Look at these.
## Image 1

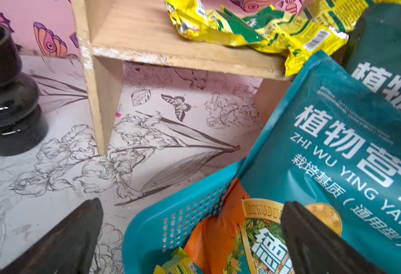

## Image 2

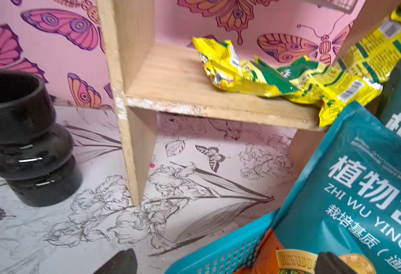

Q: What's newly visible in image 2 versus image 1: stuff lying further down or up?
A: up
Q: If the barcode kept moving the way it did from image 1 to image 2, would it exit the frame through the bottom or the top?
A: the bottom
